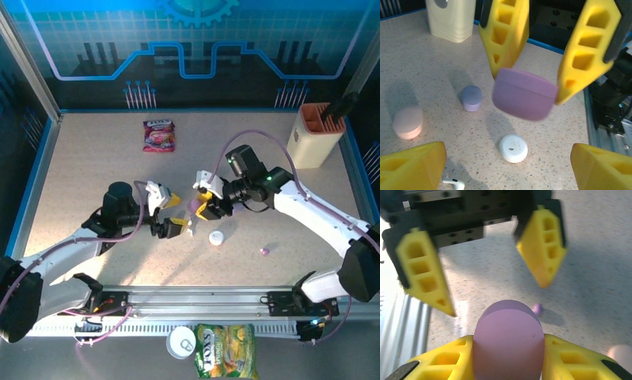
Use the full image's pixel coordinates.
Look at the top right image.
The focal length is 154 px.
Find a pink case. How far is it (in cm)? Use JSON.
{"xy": [407, 121], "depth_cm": 24.3}
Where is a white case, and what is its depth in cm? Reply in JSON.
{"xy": [513, 148], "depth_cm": 25.5}
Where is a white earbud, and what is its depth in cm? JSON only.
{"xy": [455, 183], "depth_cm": 20.8}
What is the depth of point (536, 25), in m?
0.659
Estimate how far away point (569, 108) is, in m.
0.387
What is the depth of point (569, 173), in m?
0.265
